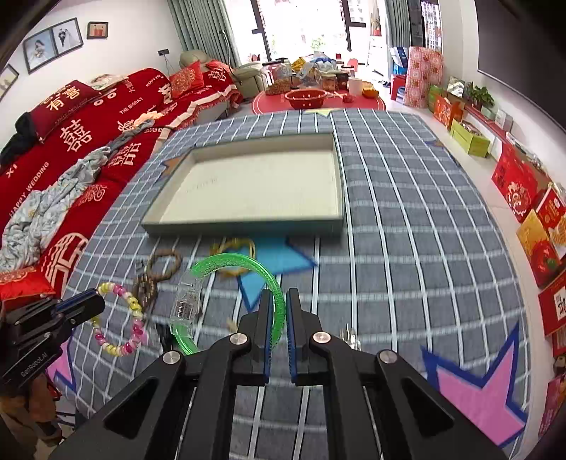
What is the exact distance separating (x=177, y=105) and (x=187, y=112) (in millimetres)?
203

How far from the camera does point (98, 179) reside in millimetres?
830

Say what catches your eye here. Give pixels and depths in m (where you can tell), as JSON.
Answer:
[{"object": "red round table", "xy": [337, 104]}, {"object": "yellow bracelet", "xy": [235, 245]}, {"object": "red sofa", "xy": [88, 142]}, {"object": "brown bead string", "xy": [156, 272]}, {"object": "green translucent bangle", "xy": [219, 265]}, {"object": "grey checked cloth", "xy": [407, 212], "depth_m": 0.250}]

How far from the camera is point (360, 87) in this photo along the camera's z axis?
2.779 ft

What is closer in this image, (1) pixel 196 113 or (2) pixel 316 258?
(2) pixel 316 258

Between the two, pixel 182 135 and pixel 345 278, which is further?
pixel 182 135

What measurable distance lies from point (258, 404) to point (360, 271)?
16.7 centimetres

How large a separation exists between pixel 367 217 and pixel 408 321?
0.136 m

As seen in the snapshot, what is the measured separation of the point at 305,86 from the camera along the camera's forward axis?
1019 mm

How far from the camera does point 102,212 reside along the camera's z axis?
28.73 inches

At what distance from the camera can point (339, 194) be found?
0.905ft

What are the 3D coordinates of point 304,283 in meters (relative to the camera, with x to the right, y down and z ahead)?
(0.028, 0.043, 0.220)

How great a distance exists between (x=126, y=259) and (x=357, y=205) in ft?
1.180

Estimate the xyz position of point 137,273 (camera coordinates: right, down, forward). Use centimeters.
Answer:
(-20.4, 4.7, 27.0)

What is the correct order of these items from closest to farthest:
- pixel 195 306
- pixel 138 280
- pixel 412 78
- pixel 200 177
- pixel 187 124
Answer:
pixel 195 306 < pixel 138 280 < pixel 200 177 < pixel 187 124 < pixel 412 78

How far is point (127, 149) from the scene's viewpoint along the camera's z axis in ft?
3.122

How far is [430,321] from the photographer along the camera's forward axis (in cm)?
16.6

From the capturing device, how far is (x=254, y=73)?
76.58 inches
